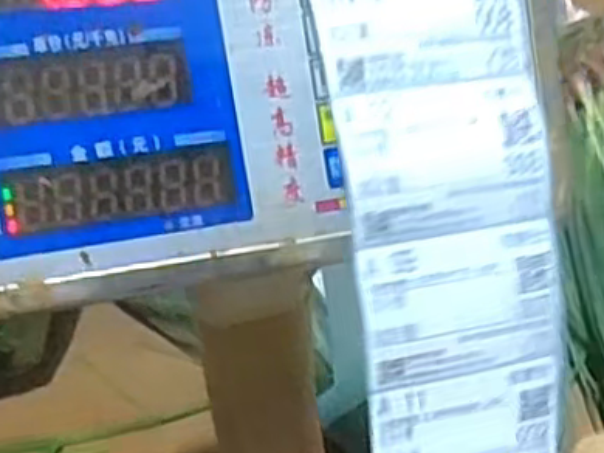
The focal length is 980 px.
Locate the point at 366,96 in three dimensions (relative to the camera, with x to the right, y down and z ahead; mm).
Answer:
(22, -42, 324)

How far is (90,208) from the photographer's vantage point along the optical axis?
0.354 metres

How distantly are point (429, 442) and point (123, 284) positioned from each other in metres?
0.123

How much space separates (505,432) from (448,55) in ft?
0.456

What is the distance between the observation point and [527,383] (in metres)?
0.349

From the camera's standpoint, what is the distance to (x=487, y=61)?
33.4 cm

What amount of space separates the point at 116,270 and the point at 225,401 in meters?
0.202

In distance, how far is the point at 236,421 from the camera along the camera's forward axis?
54.0 cm

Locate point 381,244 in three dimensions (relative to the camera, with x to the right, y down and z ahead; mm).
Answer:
(27, 6, 325)

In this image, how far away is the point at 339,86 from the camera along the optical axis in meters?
0.322

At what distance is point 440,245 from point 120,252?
0.113 m

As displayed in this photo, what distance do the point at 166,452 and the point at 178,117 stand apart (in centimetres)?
48.4

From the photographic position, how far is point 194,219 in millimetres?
358

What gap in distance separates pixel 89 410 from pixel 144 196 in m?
0.534

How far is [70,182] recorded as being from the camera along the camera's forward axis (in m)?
0.351

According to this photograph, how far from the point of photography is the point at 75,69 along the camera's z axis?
349mm

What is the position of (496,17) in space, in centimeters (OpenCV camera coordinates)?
(6.7, -7.2, 33.5)

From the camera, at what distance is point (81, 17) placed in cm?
34.8
